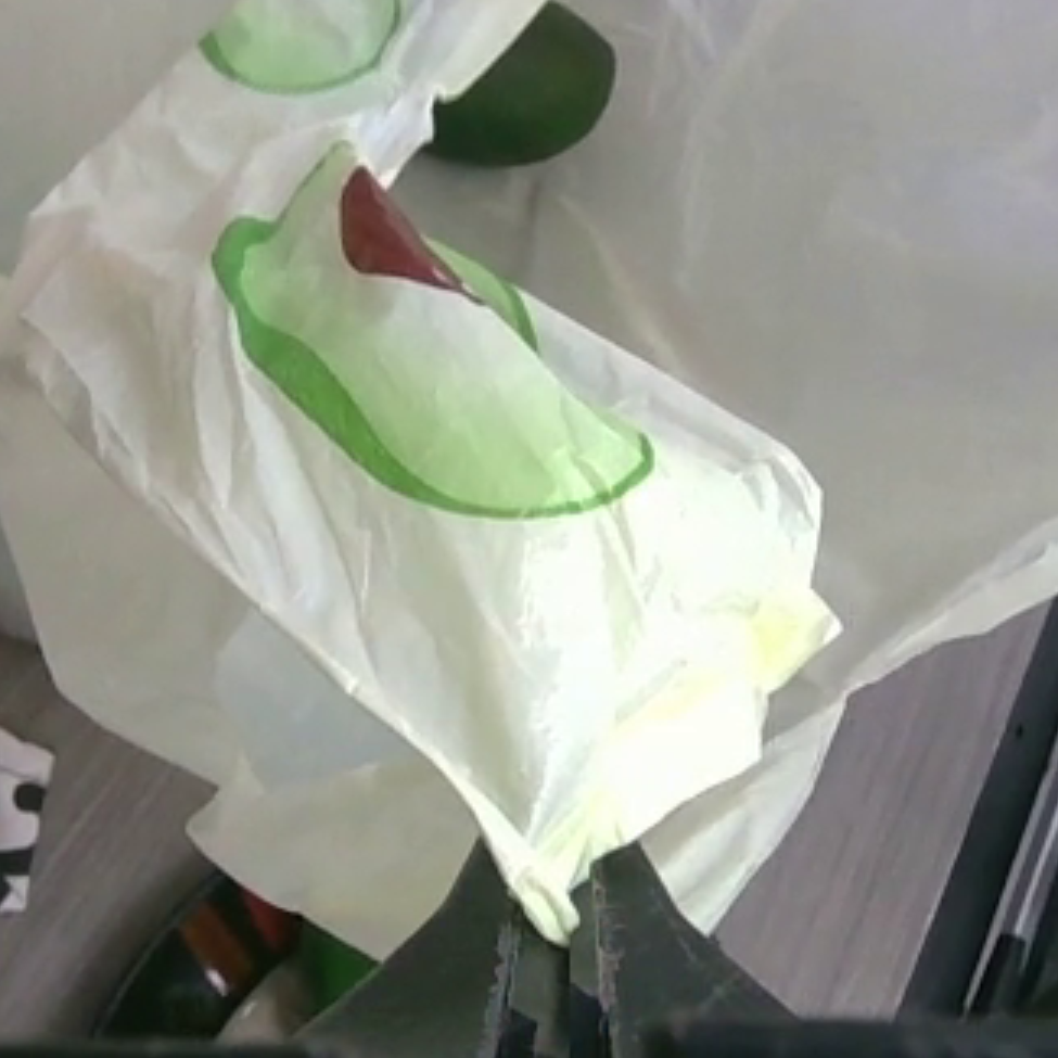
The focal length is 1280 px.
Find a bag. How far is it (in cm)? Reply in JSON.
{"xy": [522, 538], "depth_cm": 12.3}
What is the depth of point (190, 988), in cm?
33.2
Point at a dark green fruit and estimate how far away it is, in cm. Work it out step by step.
Pixel: (522, 89)
Edges: (463, 165), (603, 37)
Size in the image = sqrt((603 - 463)^2 + (165 - 37)^2) = 190 px
Real size ≈ 6.6 cm
Depth = focal length * real size / size in the image = 1280 * 6.6 / 190 = 44.5 cm
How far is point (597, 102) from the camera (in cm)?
45.2
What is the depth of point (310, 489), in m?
0.12
